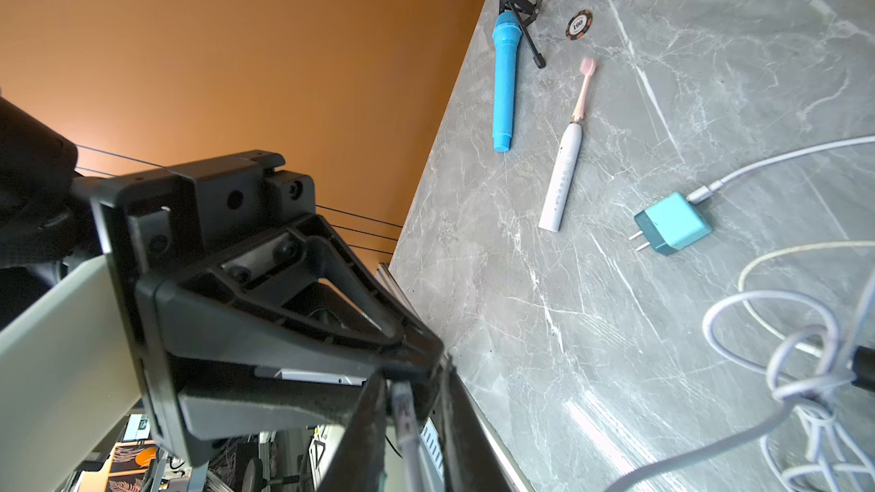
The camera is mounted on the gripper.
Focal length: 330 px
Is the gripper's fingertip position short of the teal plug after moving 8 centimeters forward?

Yes

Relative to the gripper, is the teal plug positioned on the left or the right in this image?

Right

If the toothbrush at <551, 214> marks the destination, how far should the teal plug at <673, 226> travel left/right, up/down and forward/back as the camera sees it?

6.3 centimeters left, 0.7 centimeters up and 12.4 centimeters forward

